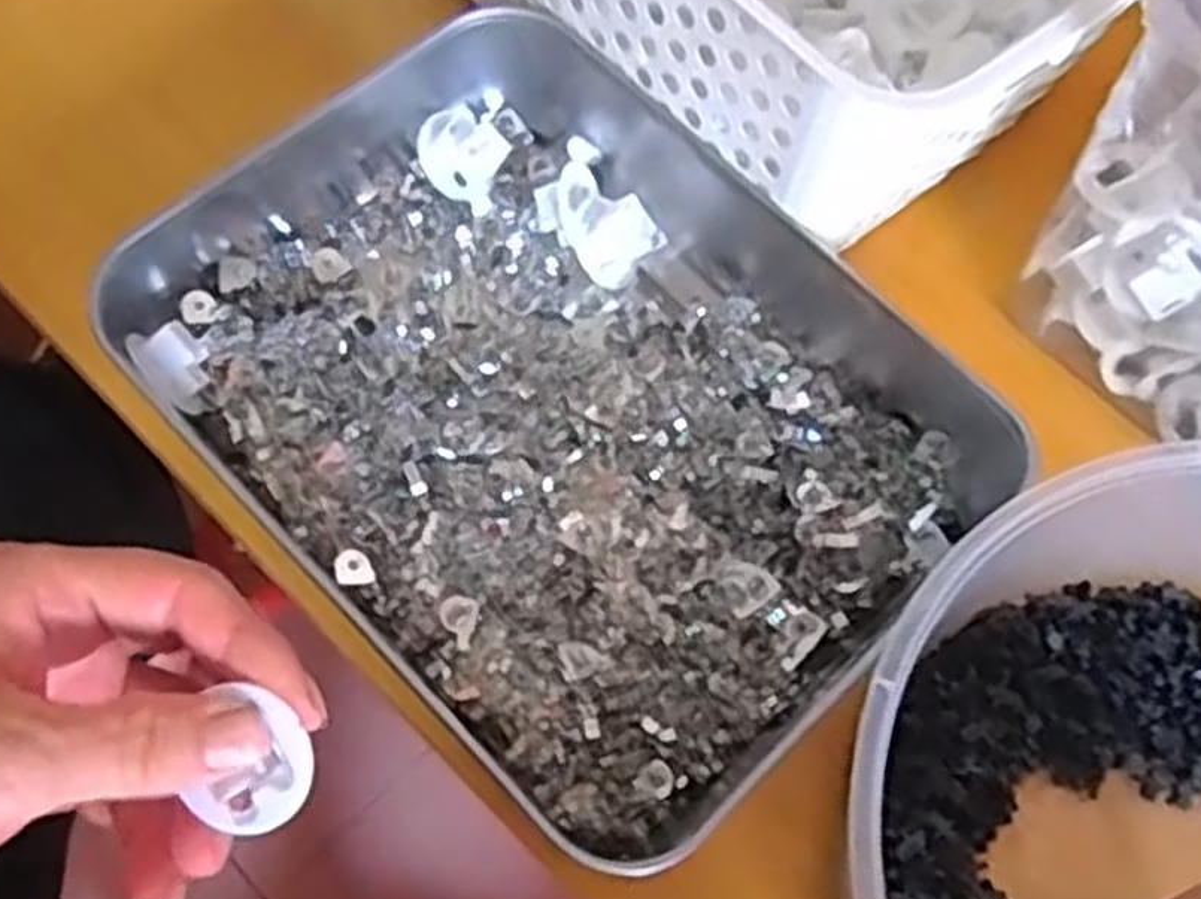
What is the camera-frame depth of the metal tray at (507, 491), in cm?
39.4
